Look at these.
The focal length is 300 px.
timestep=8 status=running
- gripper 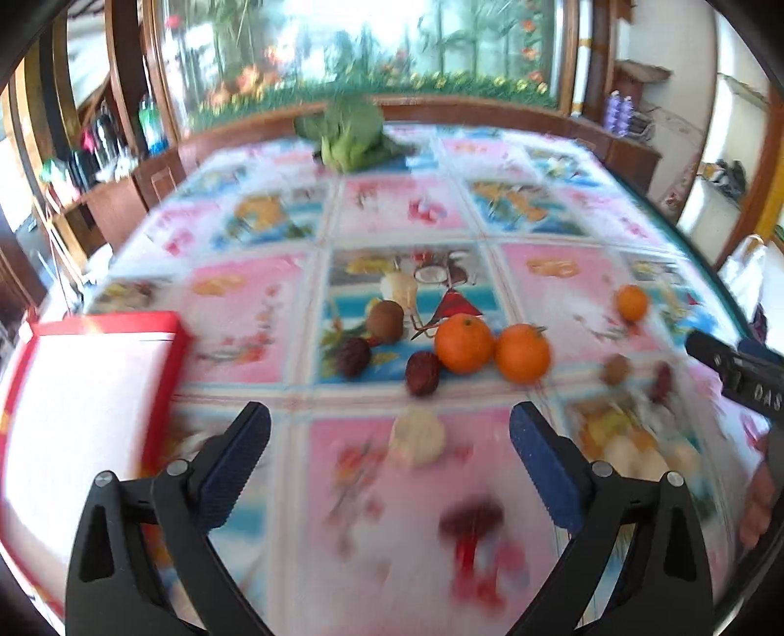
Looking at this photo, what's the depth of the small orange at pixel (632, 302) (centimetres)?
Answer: 17.7 centimeters.
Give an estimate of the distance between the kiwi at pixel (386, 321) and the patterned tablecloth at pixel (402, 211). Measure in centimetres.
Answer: 16.2 centimeters.
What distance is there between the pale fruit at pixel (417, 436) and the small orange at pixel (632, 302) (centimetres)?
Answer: 19.4 centimeters.
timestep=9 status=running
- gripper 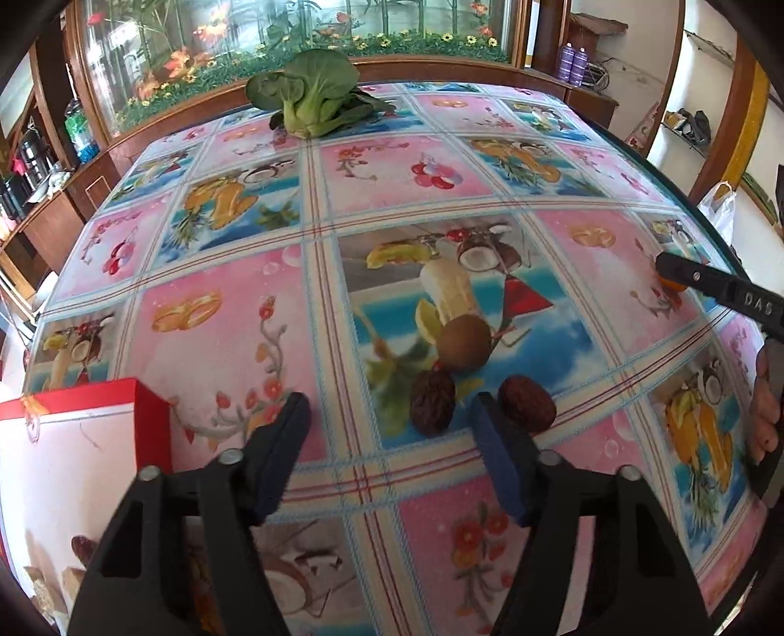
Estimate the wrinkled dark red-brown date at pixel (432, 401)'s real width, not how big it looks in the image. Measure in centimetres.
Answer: 1.8 centimeters.
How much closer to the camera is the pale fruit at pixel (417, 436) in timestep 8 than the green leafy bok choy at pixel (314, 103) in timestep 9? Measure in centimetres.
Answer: 10.6 centimeters.
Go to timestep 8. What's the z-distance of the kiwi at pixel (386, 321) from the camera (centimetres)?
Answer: 17.3 centimeters.
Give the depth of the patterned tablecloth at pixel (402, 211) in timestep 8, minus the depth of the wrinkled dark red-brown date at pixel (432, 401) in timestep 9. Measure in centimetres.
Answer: 17.7 centimeters.
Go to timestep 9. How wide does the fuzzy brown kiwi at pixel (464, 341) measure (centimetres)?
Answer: 2.4 centimeters.
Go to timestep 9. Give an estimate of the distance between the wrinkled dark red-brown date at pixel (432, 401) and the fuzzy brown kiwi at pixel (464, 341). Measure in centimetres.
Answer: 2.7 centimeters.
